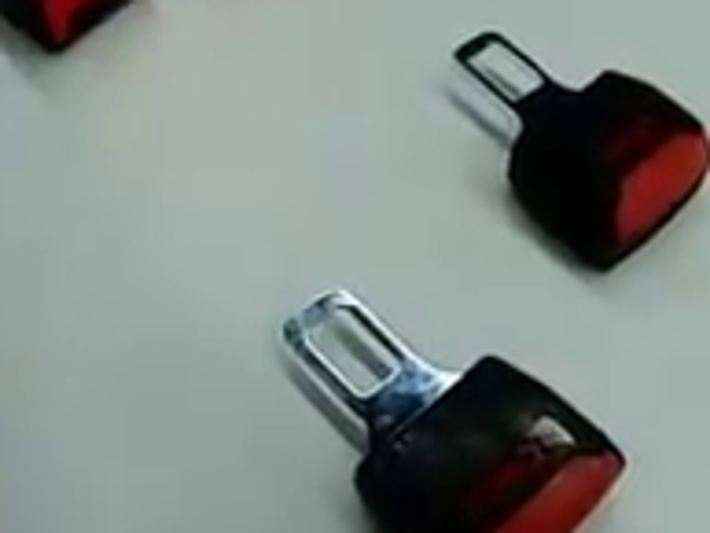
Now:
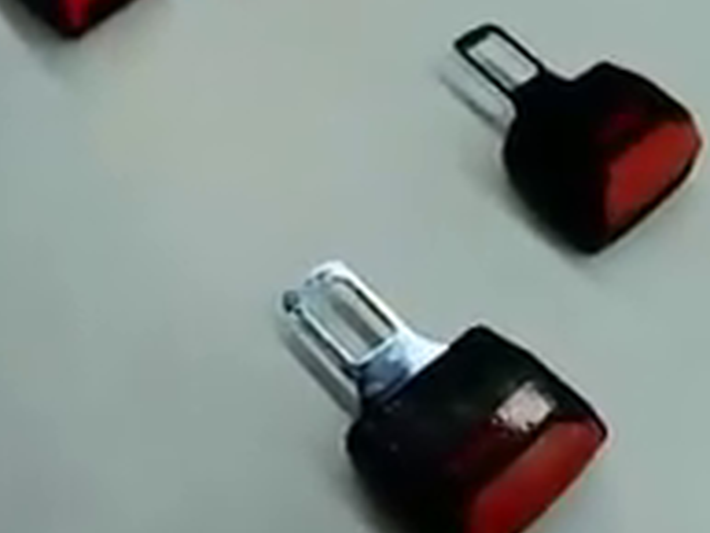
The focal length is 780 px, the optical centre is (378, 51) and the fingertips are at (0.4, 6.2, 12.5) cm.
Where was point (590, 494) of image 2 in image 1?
[608, 526]
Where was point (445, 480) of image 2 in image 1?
[459, 516]
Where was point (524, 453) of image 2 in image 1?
[541, 488]
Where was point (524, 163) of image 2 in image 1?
[530, 177]
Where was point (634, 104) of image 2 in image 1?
[644, 115]
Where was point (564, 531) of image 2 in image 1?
out of view
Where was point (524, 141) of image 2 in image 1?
[530, 154]
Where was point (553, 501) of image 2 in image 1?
out of view
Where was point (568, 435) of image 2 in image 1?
[586, 469]
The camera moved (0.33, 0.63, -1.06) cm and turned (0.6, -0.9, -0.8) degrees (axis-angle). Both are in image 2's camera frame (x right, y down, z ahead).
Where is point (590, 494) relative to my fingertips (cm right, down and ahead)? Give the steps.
Same point in image 1: (608, 526)
Lens distortion: too large to triangulate
Depth by eye ≈ 17.8 cm
Right of the camera ≈ 5.7 cm
Down from the camera ≈ 11.8 cm
Offset = (right, down, depth) − fingertips = (5.7, 11.8, 17.8) − (0.4, 6.2, 12.5) = (5.3, 5.6, 5.3) cm
Would closing now pinch that exact spot? no
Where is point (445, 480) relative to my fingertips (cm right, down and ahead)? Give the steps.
Same point in image 1: (459, 516)
Lens distortion: too large to triangulate
Depth by eye ≈ 16.0 cm
Right of the camera ≈ 1.5 cm
Down from the camera ≈ 9.9 cm
Offset = (right, down, depth) − fingertips = (1.5, 9.9, 16.0) − (0.4, 6.2, 12.5) = (1.1, 3.7, 3.5) cm
Would closing now pinch that exact spot? no
